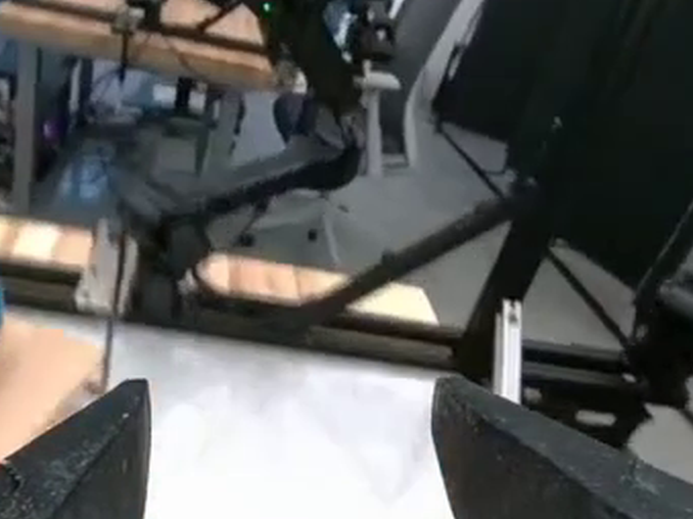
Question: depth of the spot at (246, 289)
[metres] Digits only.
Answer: 0.83

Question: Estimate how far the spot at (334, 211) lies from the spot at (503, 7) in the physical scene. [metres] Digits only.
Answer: 2.10

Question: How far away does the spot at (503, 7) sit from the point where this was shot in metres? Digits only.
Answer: 4.36

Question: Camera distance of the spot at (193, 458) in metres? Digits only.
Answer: 0.57

